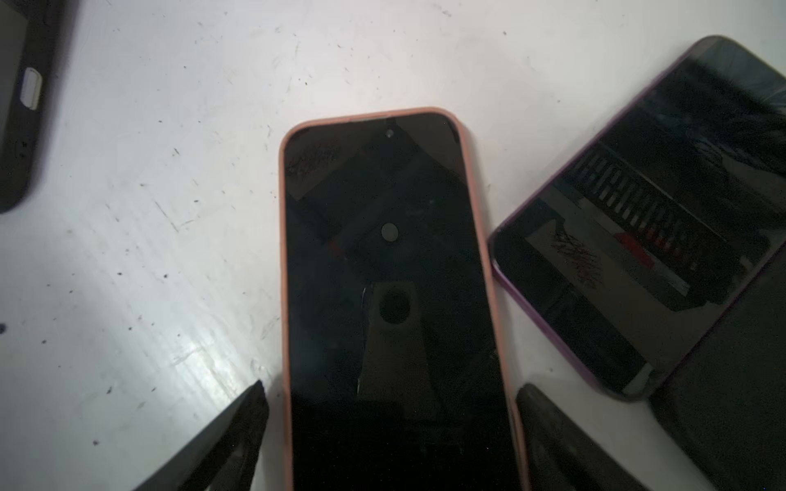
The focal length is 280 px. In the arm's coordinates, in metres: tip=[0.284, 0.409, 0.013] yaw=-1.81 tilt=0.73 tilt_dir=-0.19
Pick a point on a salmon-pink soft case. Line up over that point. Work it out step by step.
Salmon-pink soft case: at (391, 272)
Spot straight below the gripper: (388, 398)
Gap right in the image ≈ 0.002 m
Gap up in the image ≈ 0.040 m
Image right, in the arm's axes = (cos(yaw), sin(yaw)) = (cos(-1.81), sin(-1.81)) = (-0.237, -0.972)
Image up, in the arm's axes = (-sin(yaw), cos(yaw)) = (0.972, -0.237)
Move = gap right × image right + gap up × image up = 0.002 × (-0.237, -0.972) + 0.040 × (0.972, -0.237) = (0.038, -0.011) m
Goal = tip + move = (0.284, 0.409) + (0.038, -0.011) = (0.322, 0.398) m
Length of the move = √(0.038² + (-0.011)²) = 0.040 m
Lined up before the move (within 0.02 m)? 0.040 ≥ 0.02, so no
